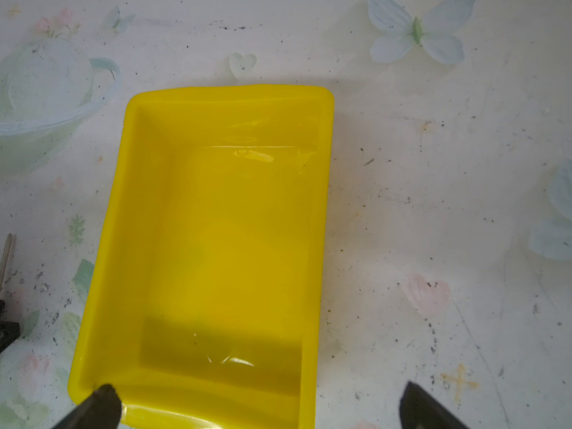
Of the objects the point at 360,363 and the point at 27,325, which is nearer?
the point at 360,363

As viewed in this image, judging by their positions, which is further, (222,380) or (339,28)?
(339,28)

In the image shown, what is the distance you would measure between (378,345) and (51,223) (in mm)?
377

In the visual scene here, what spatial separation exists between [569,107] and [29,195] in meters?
0.578

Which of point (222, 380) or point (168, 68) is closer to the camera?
point (222, 380)

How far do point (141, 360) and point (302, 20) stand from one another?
38.8cm

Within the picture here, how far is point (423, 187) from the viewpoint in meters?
0.282

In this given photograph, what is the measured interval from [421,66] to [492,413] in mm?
298

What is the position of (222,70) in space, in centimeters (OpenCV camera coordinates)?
(-7.7, -15.9, 34.4)

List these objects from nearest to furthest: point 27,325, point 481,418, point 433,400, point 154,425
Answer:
point 433,400 → point 154,425 → point 481,418 → point 27,325

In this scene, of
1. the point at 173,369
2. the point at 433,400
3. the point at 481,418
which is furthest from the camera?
the point at 173,369

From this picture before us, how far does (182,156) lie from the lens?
315 mm

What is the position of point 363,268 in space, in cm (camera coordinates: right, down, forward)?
(6.8, 4.7, 26.6)

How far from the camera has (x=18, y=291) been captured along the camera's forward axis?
297mm

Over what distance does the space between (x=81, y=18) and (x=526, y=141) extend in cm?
55.5

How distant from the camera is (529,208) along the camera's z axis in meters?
0.268

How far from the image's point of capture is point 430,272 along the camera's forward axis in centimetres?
26.0

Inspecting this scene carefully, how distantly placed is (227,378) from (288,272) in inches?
4.20

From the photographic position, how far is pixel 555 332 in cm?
24.0

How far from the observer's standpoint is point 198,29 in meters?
0.365

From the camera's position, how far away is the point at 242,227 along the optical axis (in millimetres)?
287

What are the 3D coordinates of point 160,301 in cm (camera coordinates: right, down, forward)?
(-12.9, 8.3, 27.5)

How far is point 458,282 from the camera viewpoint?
256 mm
